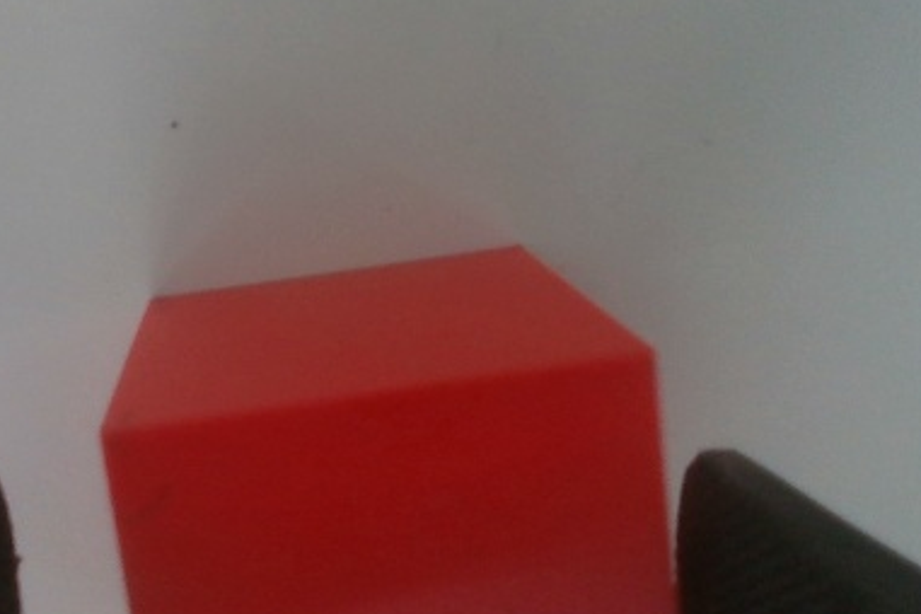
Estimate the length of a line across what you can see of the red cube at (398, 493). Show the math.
True size: about 5.6 cm
Edge pixels: (117, 518), (661, 471)
Size in pixels = sqrt((661 - 117)^2 + (518 - 471)^2) = 546 px
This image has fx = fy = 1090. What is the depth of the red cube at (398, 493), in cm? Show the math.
Depth = focal length * true size / size in pixels = 1090 * 5.6 / 546 = 11.2 cm
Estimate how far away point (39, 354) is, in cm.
15.2
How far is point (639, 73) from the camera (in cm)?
15.0
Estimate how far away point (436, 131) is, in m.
0.15
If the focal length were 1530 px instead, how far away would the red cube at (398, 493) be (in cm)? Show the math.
Depth = focal length * true size / size in pixels = 1530 * 5.6 / 546 = 15.7 cm
